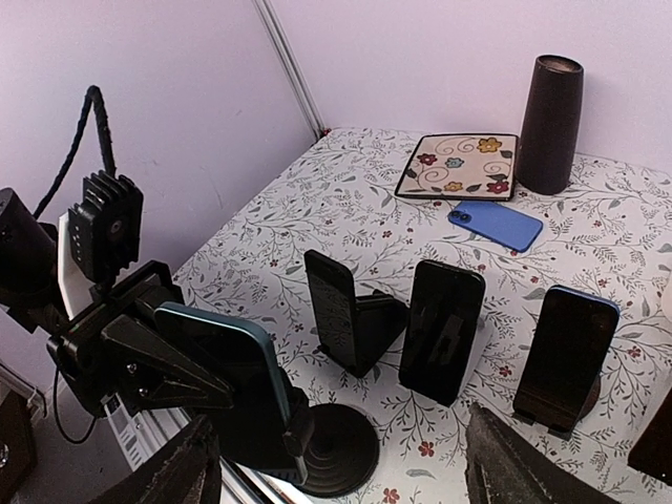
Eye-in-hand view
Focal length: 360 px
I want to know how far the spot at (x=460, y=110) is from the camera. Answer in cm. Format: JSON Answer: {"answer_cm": 68.4}
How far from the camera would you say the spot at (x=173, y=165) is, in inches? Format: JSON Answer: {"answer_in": 29.3}
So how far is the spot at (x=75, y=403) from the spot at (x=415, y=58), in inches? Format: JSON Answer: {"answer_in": 39.2}
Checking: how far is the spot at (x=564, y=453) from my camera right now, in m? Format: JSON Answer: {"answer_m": 0.267}
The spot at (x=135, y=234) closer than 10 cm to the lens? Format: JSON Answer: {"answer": false}
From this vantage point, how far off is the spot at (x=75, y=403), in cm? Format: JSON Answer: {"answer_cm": 54.1}
